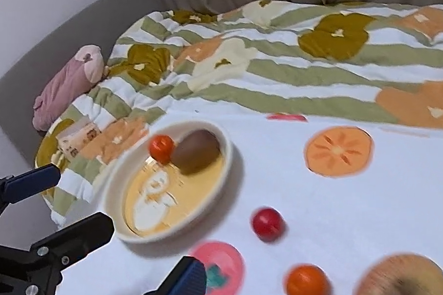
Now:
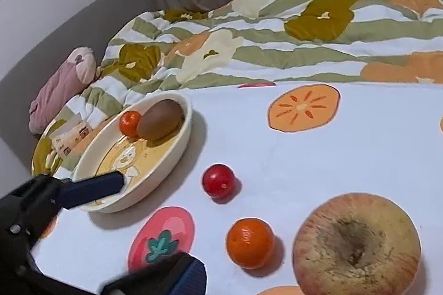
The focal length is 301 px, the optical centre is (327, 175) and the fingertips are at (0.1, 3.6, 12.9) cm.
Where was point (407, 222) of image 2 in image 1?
out of view
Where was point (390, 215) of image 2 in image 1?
[433, 275]
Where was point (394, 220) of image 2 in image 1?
[436, 279]
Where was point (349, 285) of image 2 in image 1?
out of view
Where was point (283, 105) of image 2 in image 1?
[319, 146]
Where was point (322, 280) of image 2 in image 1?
out of view
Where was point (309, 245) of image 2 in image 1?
out of view
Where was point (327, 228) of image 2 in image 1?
[388, 286]
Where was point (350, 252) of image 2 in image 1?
out of view
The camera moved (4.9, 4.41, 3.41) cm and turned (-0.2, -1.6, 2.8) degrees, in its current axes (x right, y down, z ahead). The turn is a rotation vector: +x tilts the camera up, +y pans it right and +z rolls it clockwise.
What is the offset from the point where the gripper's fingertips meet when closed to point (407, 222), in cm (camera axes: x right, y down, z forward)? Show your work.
Match in image 1: out of view, so can't triangulate
Depth by eye ≈ 15.8 cm
Right of the camera ≈ 4.3 cm
Down from the camera ≈ 2.6 cm
Offset = (right, down, depth) − fingertips = (4.3, 2.6, 15.8) − (0.1, 3.6, 12.9) = (4.2, -1.0, 2.9) cm
Between the fingers? no
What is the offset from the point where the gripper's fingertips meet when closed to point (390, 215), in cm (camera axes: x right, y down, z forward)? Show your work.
Match in image 1: (433, 275)
Lens distortion: too large to triangulate
Depth by eye ≈ 15.6 cm
Right of the camera = (x − centre x) × depth / focal length = (390 − 327) × 15.6 / 301 = 3.3 cm
Down from the camera = (y − centre y) × depth / focal length = (215 − 175) × 15.6 / 301 = 2.1 cm
Offset = (right, down, depth) − fingertips = (3.3, 2.1, 15.6) − (0.1, 3.6, 12.9) = (3.2, -1.5, 2.7) cm
Between the fingers? no
